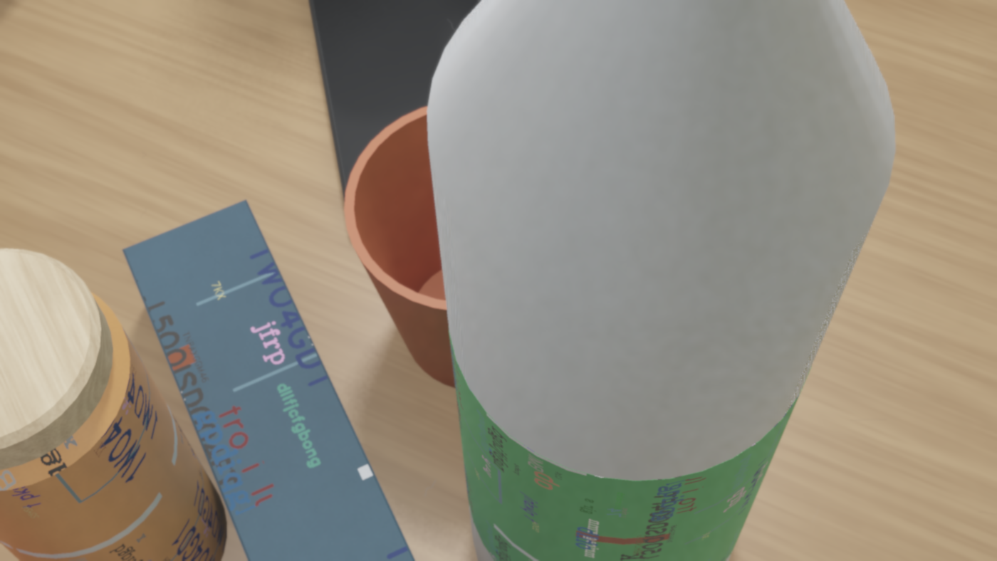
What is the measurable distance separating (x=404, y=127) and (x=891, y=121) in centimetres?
21.5

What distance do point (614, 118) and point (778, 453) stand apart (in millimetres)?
279

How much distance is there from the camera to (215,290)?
0.46m

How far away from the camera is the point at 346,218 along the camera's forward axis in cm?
41.9

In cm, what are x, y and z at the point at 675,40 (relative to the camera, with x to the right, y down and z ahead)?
(2.7, -3.6, 20.5)

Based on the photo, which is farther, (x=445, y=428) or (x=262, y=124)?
(x=262, y=124)

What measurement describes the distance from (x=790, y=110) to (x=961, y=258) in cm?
31.5

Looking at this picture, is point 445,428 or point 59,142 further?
point 59,142

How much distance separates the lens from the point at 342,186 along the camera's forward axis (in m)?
0.52

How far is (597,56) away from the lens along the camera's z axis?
0.692 feet

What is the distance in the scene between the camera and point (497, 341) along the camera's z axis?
0.27 m

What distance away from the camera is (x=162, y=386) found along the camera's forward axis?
48.5 centimetres

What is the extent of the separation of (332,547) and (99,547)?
0.07 meters

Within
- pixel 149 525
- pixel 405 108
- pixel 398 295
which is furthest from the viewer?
pixel 405 108

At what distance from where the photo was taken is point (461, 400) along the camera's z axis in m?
0.33

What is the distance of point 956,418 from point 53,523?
0.30 m

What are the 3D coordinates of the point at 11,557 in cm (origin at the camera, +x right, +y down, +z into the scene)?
(-16.5, 9.4, 45.5)

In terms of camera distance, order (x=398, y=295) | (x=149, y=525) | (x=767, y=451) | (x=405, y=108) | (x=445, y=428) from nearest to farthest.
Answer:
1. (x=767, y=451)
2. (x=149, y=525)
3. (x=398, y=295)
4. (x=445, y=428)
5. (x=405, y=108)

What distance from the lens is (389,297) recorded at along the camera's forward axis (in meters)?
0.42

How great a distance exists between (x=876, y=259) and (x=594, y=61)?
0.32 meters

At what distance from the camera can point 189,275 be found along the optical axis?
46.3 centimetres

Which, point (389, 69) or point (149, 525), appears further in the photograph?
point (389, 69)

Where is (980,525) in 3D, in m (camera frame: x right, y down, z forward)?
(0.163, 0.083, 0.454)
